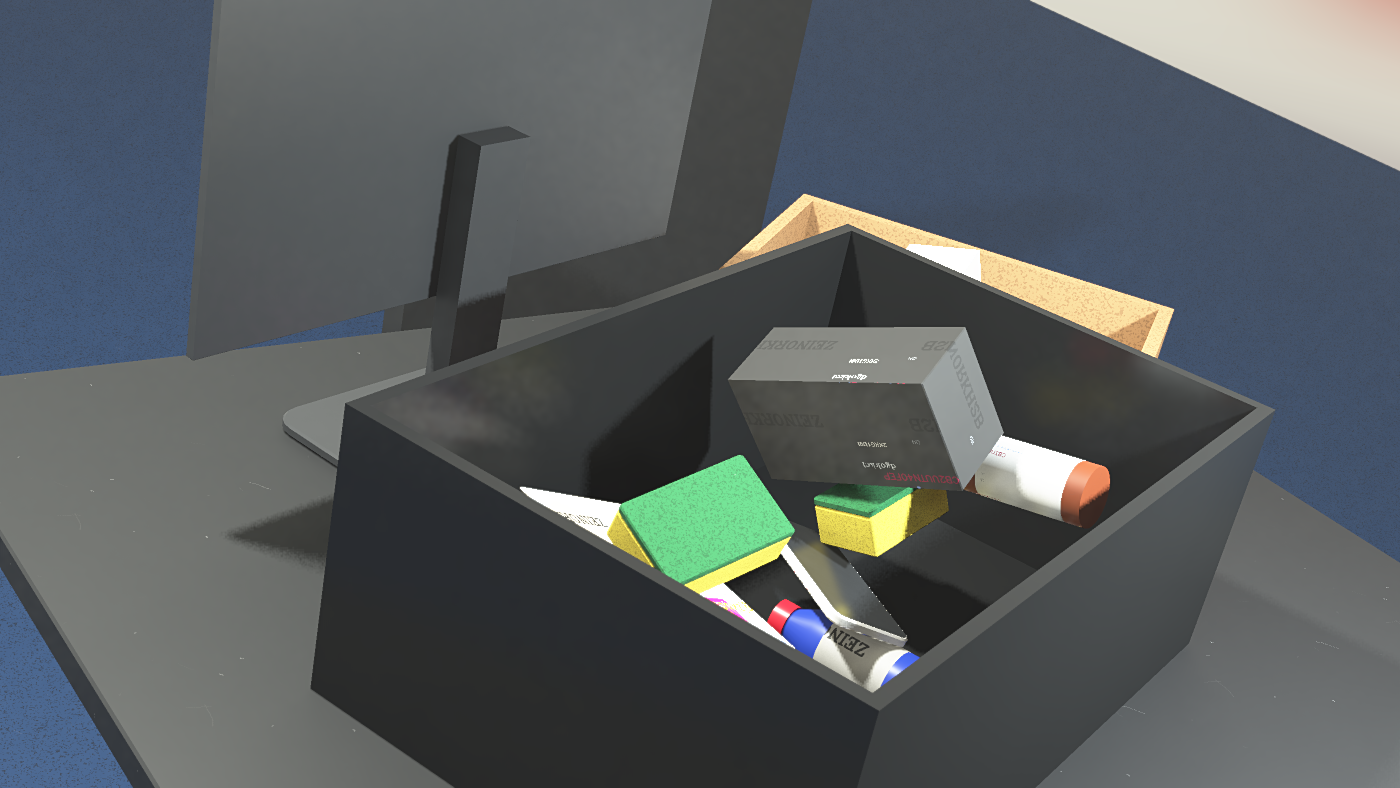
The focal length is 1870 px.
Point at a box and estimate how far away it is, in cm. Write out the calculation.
Location: (868, 406)
Endpoints: (740, 409), (994, 409)
Apparent size = 994 − 740 = 254 px
True size ≈ 19.3 cm
Distance = focal length × true size / apparent size = 1870 × 19.3 / 254 = 142.1 cm
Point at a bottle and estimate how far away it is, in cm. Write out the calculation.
Location: (1043, 482)
Endpoints: (983, 462), (1105, 501)
Apparent size = √((1105 − 983)² + (501 − 462)²) = 128 px
True size ≈ 9.3 cm
Distance = focal length × true size / apparent size = 1870 × 9.3 / 128 = 135.9 cm
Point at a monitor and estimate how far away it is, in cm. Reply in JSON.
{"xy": [425, 162], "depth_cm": 144.9}
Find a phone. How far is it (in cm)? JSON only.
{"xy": [839, 587], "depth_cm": 137.4}
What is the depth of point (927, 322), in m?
1.595
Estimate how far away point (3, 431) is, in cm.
148.0
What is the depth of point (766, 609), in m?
1.456
